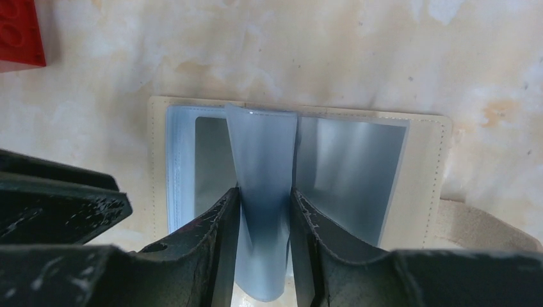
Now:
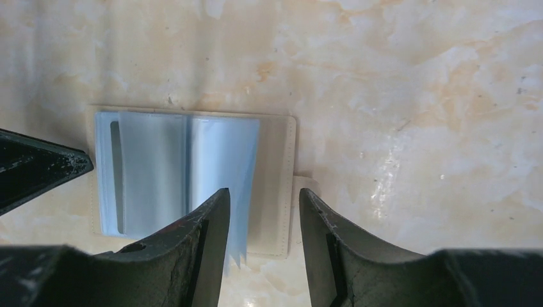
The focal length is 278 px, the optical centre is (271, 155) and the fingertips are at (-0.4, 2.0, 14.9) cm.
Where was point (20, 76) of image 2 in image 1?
[135, 55]
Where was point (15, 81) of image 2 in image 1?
[126, 60]
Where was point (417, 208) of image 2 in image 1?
out of view
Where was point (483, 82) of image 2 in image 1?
out of view
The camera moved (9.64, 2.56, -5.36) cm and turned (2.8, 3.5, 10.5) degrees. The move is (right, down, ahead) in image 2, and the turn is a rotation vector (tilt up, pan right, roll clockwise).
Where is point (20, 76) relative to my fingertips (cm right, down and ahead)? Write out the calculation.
In image 1: (135, 55)
Lens distortion: small
Corrected for the turn = (135, 55) rotated by (-2.8, -3.5, -10.5) degrees = (100, 95)
Disparity in x = 100 − 20 = 80 px
Pixels from centre = 100 − 271 = -171 px
Depth = (focal length × move right − pixels from centre × move ahead) / disparity = (278 × 9.64 − (-171) × (-5.36)) / 80 = (2679.92 − 916.56) / 80 = 1763.36 / 80 = 22.0 cm
Right of the camera ≈ -20.2 cm
Down from the camera ≈ -6.4 cm
From the fingertips = (right, down, depth) − fingertips = (-20.2, -6.4, 22.0) − (-0.4, 2.0, 14.9) = (-19.8, -8.4, 7.1) cm
Between the fingers? no
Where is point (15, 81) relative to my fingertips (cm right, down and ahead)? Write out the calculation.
In image 1: (126, 60)
Lens distortion: small
Corrected for the turn = (126, 60) rotated by (-2.8, -3.5, -10.5) degrees = (92, 102)
Disparity in x = 92 − 15 = 77 px
Pixels from centre = 92 − 271 = -179 px
Depth = (focal length × move right − pixels from centre × move ahead) / disparity = (278 × 9.64 − (-179) × (-5.36)) / 77 = (2679.92 − 959.44) / 77 = 1720.48 / 77 = 22.3 cm
Right of the camera ≈ -20.9 cm
Down from the camera ≈ -6.0 cm
From the fingertips = (right, down, depth) − fingertips = (-20.9, -6.0, 22.3) − (-0.4, 2.0, 14.9) = (-20.5, -8.0, 7.4) cm
Between the fingers? no
